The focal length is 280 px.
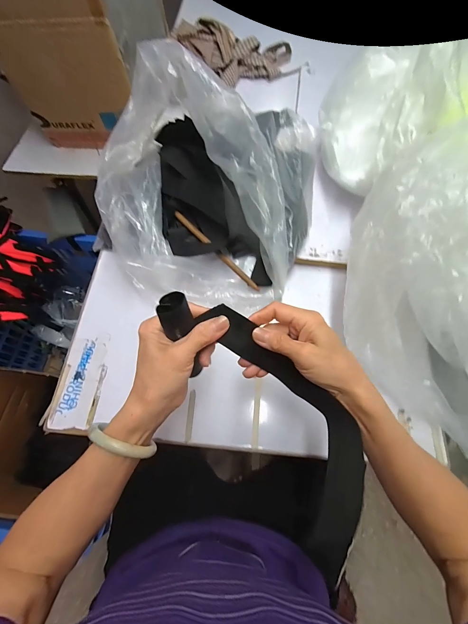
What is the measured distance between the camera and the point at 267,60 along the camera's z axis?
2.512 ft

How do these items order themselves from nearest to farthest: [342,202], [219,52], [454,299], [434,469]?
[434,469] → [454,299] → [342,202] → [219,52]

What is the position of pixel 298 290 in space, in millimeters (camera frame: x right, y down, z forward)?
(122, -41, 522)

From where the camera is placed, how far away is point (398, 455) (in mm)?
262

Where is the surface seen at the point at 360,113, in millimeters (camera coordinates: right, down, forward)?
(214, -337, 469)

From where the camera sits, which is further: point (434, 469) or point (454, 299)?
point (454, 299)

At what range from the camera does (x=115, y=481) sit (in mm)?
268

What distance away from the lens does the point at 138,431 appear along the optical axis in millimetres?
261

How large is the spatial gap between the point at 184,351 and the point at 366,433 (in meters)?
0.20

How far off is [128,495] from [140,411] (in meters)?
0.35

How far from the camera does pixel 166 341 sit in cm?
26.1

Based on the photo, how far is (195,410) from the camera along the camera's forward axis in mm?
441

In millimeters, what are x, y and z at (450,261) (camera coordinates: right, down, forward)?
(246, -57, 314)

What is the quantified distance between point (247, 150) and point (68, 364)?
47.4cm

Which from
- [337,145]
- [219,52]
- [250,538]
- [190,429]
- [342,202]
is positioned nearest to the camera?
[250,538]

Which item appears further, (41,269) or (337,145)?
(41,269)

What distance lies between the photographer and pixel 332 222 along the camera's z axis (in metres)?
0.55

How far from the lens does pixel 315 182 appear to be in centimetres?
57.5

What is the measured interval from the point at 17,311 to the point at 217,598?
3.202 ft

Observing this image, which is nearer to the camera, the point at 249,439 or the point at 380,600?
the point at 249,439

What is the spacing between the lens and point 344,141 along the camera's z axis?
0.48 m

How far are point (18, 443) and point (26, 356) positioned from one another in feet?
1.12

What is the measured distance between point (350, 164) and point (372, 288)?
0.26 meters
